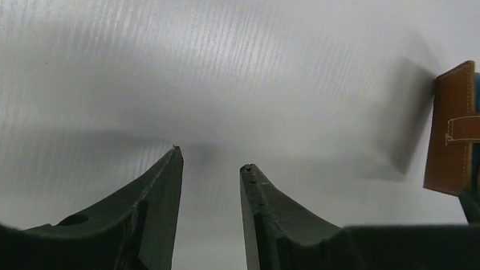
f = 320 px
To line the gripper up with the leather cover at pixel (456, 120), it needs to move 18.9 centimeters to the right.
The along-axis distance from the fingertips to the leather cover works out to 8.2 centimeters.
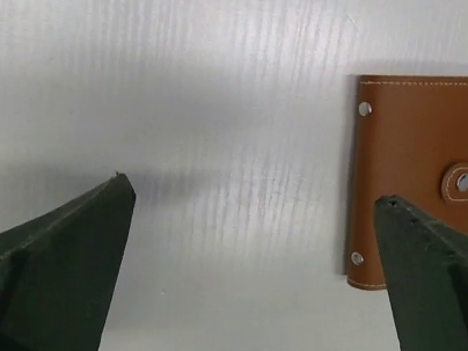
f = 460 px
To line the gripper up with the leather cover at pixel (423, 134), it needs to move 7.9 centimeters to the right.
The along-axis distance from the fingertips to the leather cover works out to 6.1 centimeters.
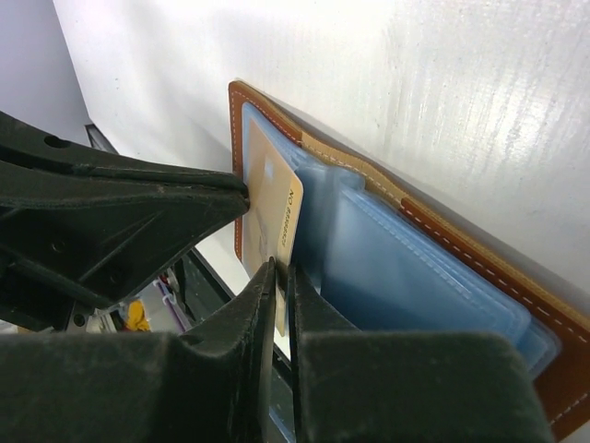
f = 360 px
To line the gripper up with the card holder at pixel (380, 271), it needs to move 2.9 centimeters to the right.
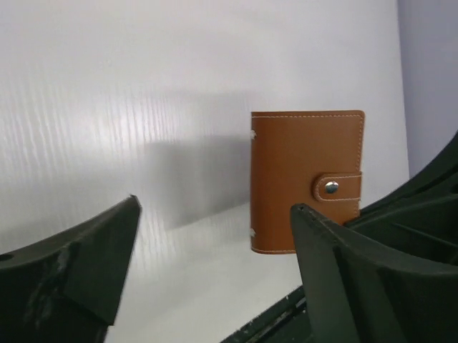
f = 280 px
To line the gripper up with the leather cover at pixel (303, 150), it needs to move 5.5 centimeters to the right.
